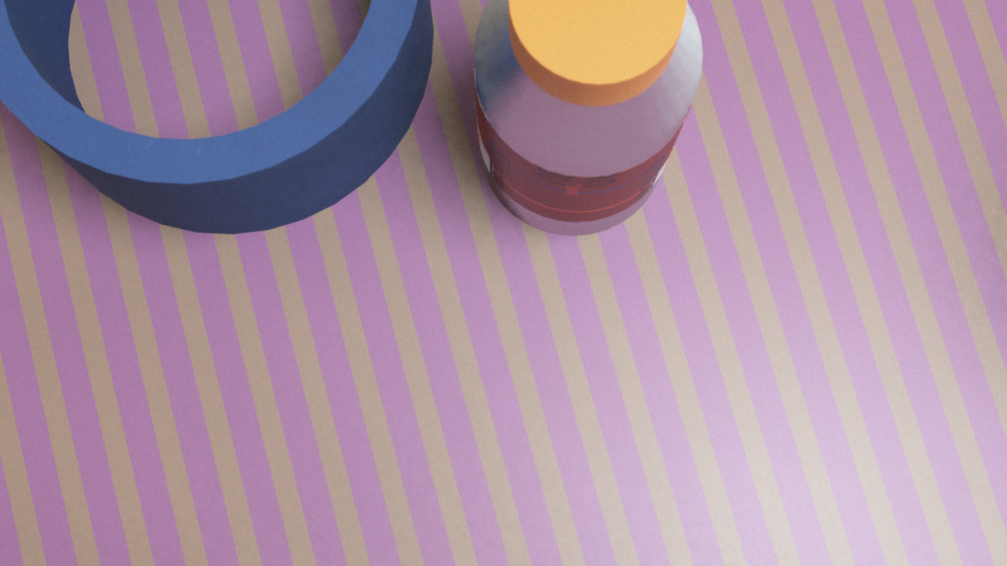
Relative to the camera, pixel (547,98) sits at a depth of 10.4 inches.
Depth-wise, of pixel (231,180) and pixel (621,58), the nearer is pixel (621,58).
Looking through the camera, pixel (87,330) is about 13.2 inches away.
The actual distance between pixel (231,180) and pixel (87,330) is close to 2.6 inches.
